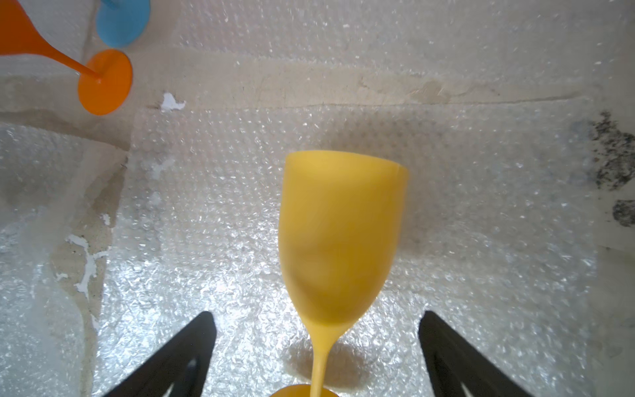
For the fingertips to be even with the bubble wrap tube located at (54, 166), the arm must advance 0.184 m.
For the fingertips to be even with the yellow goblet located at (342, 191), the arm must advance 0.040 m.
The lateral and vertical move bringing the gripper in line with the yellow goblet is 0.013 m right and 0.040 m up.
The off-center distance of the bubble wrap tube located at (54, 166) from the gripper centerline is 0.310 m left.
